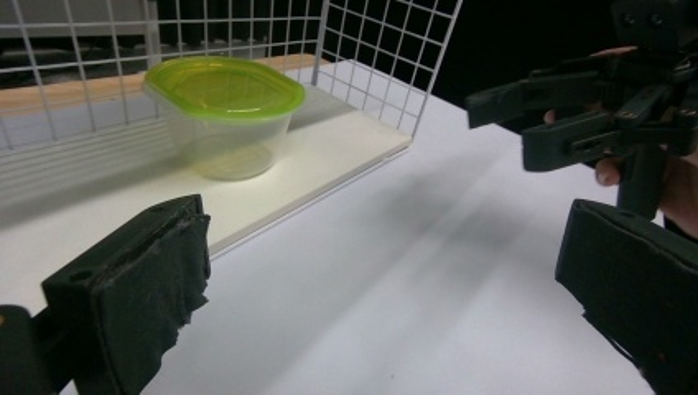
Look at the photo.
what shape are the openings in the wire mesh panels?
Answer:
roughly square
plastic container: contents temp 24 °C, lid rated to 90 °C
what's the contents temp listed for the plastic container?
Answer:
The contents temp is listed as 24 °C.
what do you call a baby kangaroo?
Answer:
a joey
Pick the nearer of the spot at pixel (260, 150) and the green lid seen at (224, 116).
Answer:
It looks like the green lid seen at (224, 116) is nearer.
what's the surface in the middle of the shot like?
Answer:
It's a smooth, plain white tabletop.
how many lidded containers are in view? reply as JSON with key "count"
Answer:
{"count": 1}
